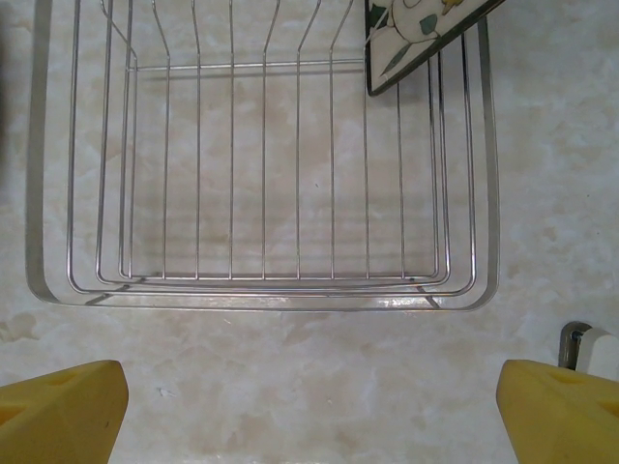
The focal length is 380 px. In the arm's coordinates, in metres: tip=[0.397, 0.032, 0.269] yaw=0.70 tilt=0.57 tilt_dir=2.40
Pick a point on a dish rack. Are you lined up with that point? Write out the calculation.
Dish rack: at (218, 164)
Going straight down, the gripper lands at: (332, 306)
Offset right in the picture ~ -0.109 m
Offset up in the picture ~ 0.133 m
Picture right, in the arm's axes = (cos(yaw), sin(yaw)) = (cos(0.70), sin(0.70)) = (0.765, 0.644)
Picture up, in the arm's axes = (-sin(yaw), cos(yaw)) = (-0.644, 0.765)
Move = offset right * picture right + offset up * picture up = -0.109 * (0.765, 0.644) + 0.133 * (-0.644, 0.765) = (-0.169, 0.032) m
Goal = tip + move = (0.397, 0.032) + (-0.169, 0.032) = (0.228, 0.064) m
Length of the move = sqrt((-0.169)**2 + 0.032**2) = 0.172 m
Lined up (within 0.02 m)? 0.172 >= 0.02, so no
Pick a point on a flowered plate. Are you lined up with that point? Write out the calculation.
Flowered plate: at (407, 31)
Going straight down, the gripper lands at: (332, 306)
Offset right in the picture ~ 0.059 m
Offset up in the picture ~ 0.205 m
Picture right, in the arm's axes = (cos(yaw), sin(yaw)) = (cos(0.70), sin(0.70)) = (0.765, 0.644)
Picture up, in the arm's axes = (-sin(yaw), cos(yaw)) = (-0.644, 0.765)
Move = offset right * picture right + offset up * picture up = 0.059 * (0.765, 0.644) + 0.205 * (-0.644, 0.765) = (-0.087, 0.195) m
Goal = tip + move = (0.397, 0.032) + (-0.087, 0.195) = (0.310, 0.227) m
Length of the move = sqrt((-0.087)**2 + 0.195**2) = 0.214 m
Lined up (within 0.02 m)? 0.214 >= 0.02, so no
